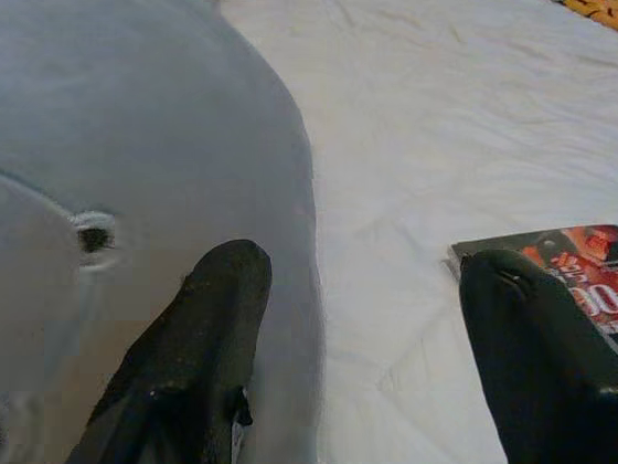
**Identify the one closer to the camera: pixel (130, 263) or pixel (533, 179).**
Pixel (130, 263).

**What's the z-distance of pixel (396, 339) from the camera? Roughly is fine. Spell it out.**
Eleven inches.

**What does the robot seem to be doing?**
It may be reaching towards the things on the white cloth, but the exact task isn't clear.

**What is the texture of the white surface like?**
It looks like cloth, with creases and wrinkles across it.

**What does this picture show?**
Two dark gripper fingers are open above a wrinkled white cloth, with a large smooth grey object with a curved edge on the left and a flat, dark item with red printing on the right.

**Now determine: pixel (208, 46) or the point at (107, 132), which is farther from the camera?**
Pixel (208, 46).

